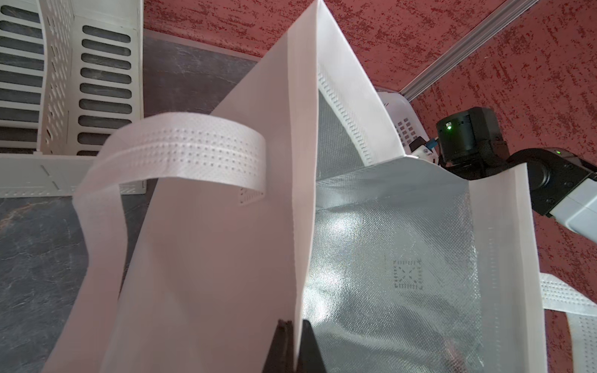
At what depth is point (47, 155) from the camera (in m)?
0.217

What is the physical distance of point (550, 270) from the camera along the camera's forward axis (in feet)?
1.828

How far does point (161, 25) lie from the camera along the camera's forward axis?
0.436 m

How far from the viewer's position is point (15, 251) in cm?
24.7

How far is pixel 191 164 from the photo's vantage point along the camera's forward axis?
0.093 metres

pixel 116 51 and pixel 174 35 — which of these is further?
pixel 174 35

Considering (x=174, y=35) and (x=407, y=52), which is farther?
(x=407, y=52)

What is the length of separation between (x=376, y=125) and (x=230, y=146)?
10.0cm

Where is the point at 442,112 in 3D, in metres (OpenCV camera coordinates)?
(0.411, -0.198, 0.736)

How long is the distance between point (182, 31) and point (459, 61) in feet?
2.246

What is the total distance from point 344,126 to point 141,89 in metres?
0.317

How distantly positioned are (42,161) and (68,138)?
0.104 metres

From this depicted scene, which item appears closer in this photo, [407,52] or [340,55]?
[340,55]

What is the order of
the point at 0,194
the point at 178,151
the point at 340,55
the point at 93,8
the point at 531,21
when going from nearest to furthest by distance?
the point at 178,151
the point at 340,55
the point at 0,194
the point at 93,8
the point at 531,21

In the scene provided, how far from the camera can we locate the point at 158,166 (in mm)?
91

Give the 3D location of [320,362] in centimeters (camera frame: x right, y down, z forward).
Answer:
(0.6, 4.7, 7.2)

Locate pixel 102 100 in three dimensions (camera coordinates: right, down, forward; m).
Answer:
(-0.265, -0.109, 0.335)

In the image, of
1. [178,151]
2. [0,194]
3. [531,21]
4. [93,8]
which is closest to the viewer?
[178,151]

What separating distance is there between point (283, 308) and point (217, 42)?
0.524 m

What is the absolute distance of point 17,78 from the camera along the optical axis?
0.297 metres

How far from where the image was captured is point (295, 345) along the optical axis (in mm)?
75

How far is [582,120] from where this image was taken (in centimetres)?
51.1

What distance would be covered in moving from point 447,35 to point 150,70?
0.669m
